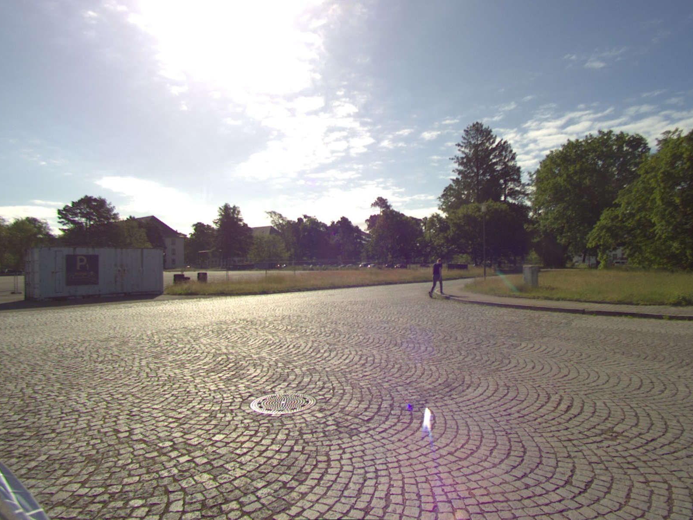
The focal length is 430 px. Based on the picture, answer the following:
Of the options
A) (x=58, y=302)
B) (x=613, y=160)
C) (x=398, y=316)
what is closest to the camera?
(x=398, y=316)

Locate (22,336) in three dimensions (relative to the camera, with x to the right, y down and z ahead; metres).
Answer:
(-7.35, 1.69, 9.76)

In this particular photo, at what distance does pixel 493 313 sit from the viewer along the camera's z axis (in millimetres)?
13112

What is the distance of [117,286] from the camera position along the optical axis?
75.1ft

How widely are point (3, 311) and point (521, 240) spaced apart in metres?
70.1

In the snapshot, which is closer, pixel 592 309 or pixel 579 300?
pixel 592 309

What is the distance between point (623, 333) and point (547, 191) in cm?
5602

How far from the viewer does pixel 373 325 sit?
10510mm

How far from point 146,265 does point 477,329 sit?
2019 centimetres

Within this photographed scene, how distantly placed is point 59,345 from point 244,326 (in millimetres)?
3872

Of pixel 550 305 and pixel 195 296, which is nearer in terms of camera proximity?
pixel 550 305

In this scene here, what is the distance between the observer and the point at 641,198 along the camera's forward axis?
1283 inches

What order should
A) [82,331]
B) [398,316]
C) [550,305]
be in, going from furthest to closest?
[550,305], [398,316], [82,331]

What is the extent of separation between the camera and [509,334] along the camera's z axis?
9.04 meters

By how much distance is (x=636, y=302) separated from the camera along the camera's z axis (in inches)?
527

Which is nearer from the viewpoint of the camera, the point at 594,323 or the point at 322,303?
the point at 594,323

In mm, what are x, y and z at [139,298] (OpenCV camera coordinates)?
(-10823, 1958, 22482)

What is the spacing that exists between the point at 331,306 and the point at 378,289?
12527 millimetres

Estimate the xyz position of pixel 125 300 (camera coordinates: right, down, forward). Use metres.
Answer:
(-10.99, 1.95, 21.39)

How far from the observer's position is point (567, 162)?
5719 cm

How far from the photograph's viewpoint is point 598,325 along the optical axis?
9.95 m

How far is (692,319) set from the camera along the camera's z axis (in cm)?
1082

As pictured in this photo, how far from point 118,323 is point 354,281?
2278 cm
